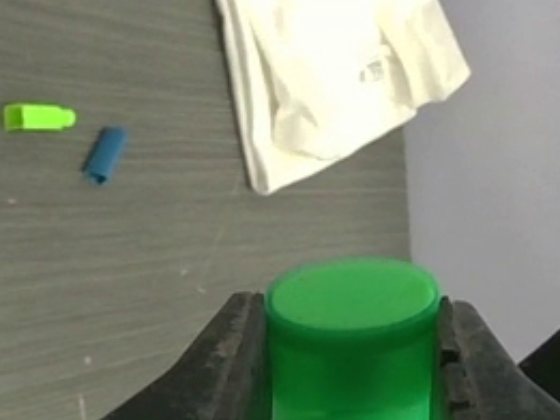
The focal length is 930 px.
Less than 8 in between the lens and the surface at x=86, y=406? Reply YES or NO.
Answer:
NO
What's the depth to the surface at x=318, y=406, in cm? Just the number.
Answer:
13.2
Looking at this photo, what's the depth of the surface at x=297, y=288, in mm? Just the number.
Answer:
136
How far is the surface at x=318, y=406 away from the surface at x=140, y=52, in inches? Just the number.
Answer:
16.6
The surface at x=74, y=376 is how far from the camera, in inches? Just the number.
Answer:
18.6
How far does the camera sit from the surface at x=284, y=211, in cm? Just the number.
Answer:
63.7
